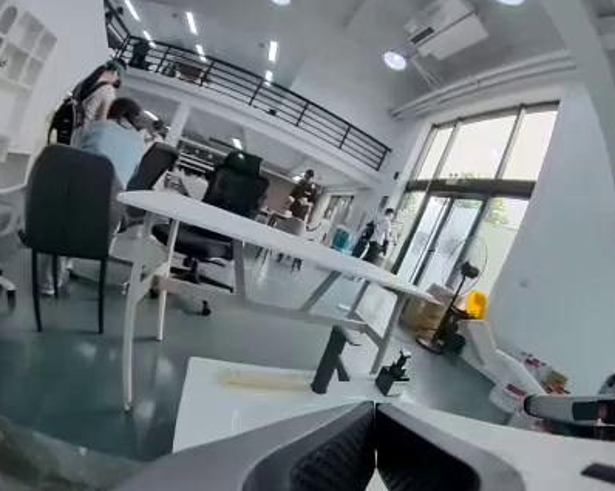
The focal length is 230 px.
<question>nearer the camera? the spot at pixel <468, 156> or the spot at pixel <561, 258></question>
<answer>spot at pixel <561, 258></answer>
<question>From the camera, how far is the spot at pixel <499, 230>? Use centimetres. Round it. Leave out the unit.</question>
<answer>278</answer>
<question>Of the two, the spot at pixel <235, 122> and the spot at pixel <257, 283>, which one is farther back?</question>
<answer>spot at pixel <235, 122></answer>
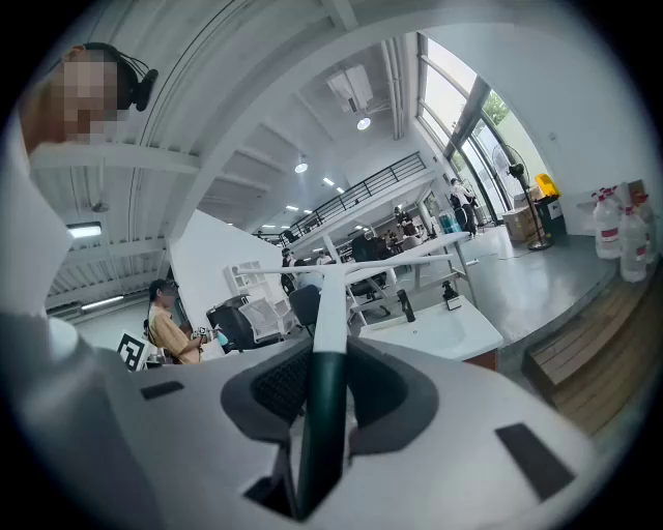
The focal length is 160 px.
<question>nearer the camera? the spot at pixel <459, 268> or the spot at pixel <321, 244></question>
<answer>spot at pixel <459, 268></answer>
<question>From the camera, how far is the spot at pixel <361, 277>? Use centimetres. Round it. Leave out the unit.</question>
<answer>110</answer>
<question>Of the two, the spot at pixel <342, 235> and the spot at pixel <379, 189>, which one is farther back?</question>
<answer>spot at pixel <342, 235></answer>
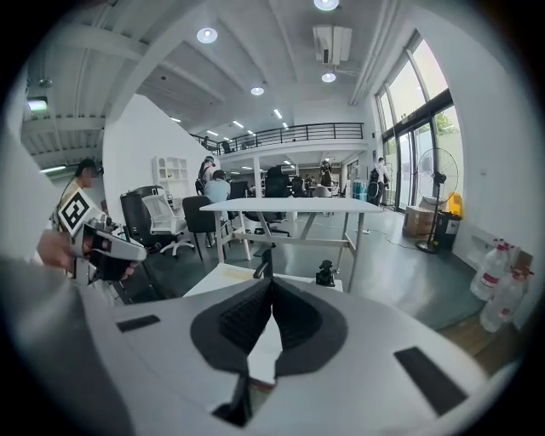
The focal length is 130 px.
<question>nearer the camera? the spot at pixel <308, 202> or the spot at pixel <374, 196></question>
<answer>spot at pixel <308, 202></answer>
<question>From the camera, how far is the spot at pixel <371, 228>? Use centimetres. Round it. Leave out the unit.</question>
<answer>209</answer>
<question>Of the two, the spot at pixel <281, 104> and the spot at pixel <371, 238>, which one is farther back?</question>
<answer>spot at pixel <281, 104></answer>
